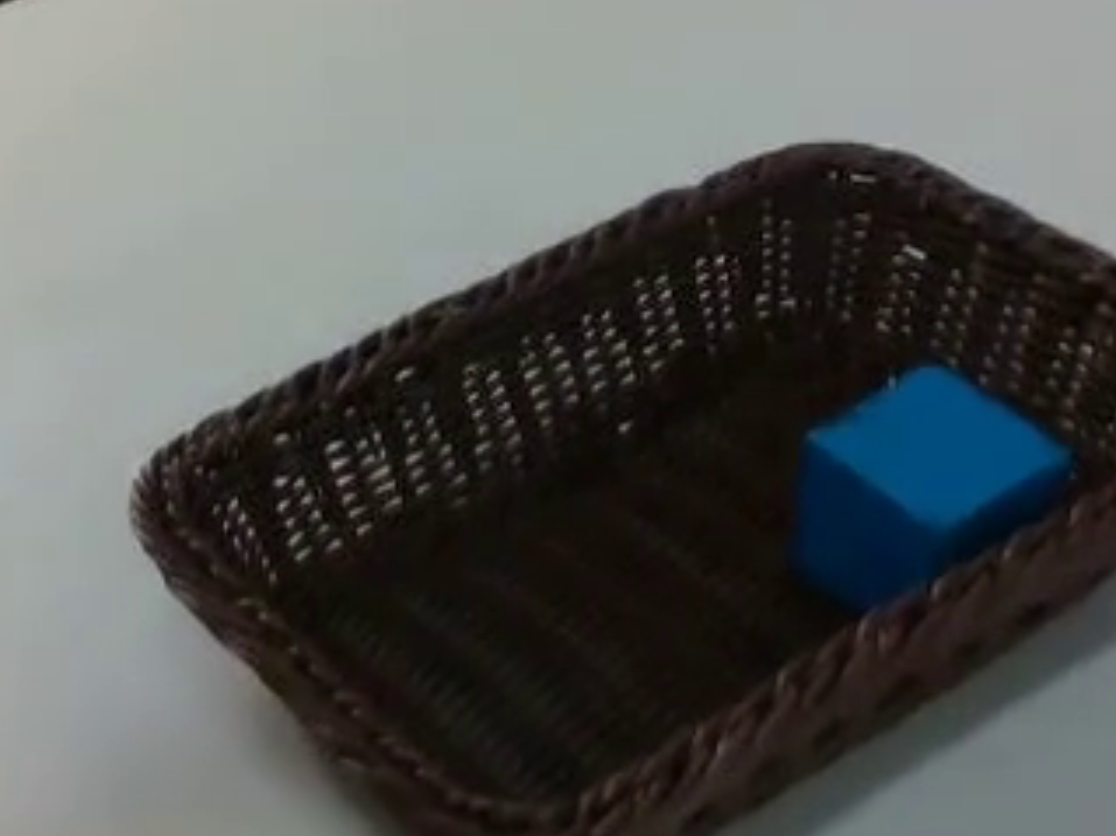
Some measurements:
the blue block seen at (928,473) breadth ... 7 cm
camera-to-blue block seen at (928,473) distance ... 58 cm
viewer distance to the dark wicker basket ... 66 cm
